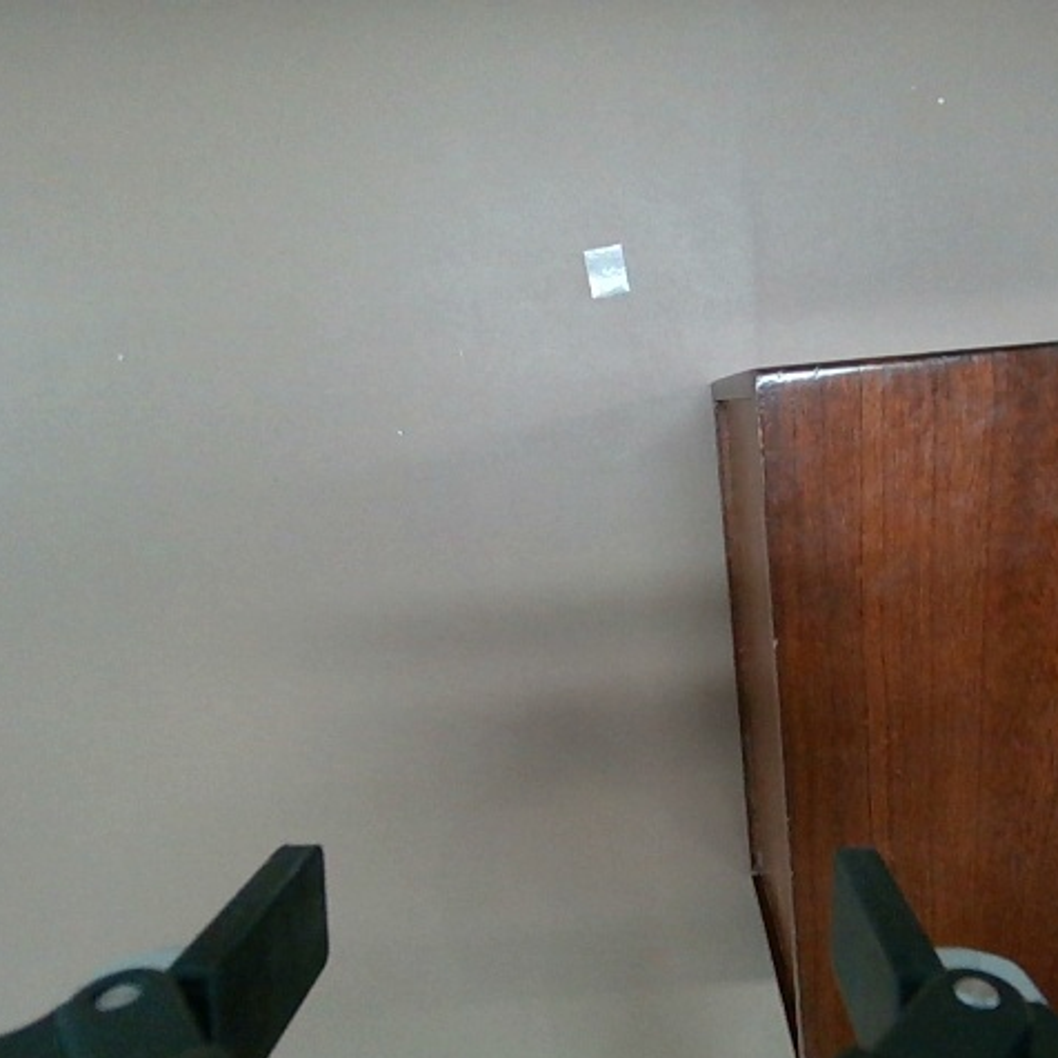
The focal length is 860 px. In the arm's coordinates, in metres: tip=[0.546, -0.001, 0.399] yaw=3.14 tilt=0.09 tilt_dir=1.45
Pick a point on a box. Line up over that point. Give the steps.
Box: pixel (1050, 690)
Where the gripper would land: (624, 531)
Gap right in the image ≈ 0.182 m
Gap up in the image ≈ -0.038 m
Image right, in the arm's axes = (cos(yaw), sin(yaw)) = (cos(3.14), sin(3.14)) = (-1.000, 0.002)
Image up, in the arm's axes = (-sin(yaw), cos(yaw)) = (-0.002, -1.000)
Move = gap right * image right + gap up * image up = 0.182 * (-1.000, 0.002) + (-0.038) * (-0.002, -1.000) = (-0.182, 0.038) m
Goal = tip + move = (0.546, -0.001) + (-0.182, 0.038) = (0.364, 0.037) m
Length of the move = sqrt((-0.182)^2 + 0.038^2) = 0.186 m
Lined up before the move (within 0.02 m)? 0.186 >= 0.02, so no
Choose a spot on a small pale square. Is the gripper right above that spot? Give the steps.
Small pale square: pixel (605, 272)
Where the gripper would land: (624, 531)
Gap right in the image ≈ -0.008 m
Gap up in the image ≈ 0.162 m
Image right, in the arm's axes = (cos(yaw), sin(yaw)) = (cos(3.14), sin(3.14)) = (-1.000, 0.002)
Image up, in the arm's axes = (-sin(yaw), cos(yaw)) = (-0.002, -1.000)
Move = gap right * image right + gap up * image up = -0.008 * (-1.000, 0.002) + 0.162 * (-0.002, -1.000) = (0.008, -0.162) m
Goal = tip + move = (0.546, -0.001) + (0.008, -0.162) = (0.554, -0.163) m
Length of the move = sqrt(0.008^2 + (-0.162)^2) = 0.162 m
Lined up (within 0.02 m)? 0.162 >= 0.02, so no
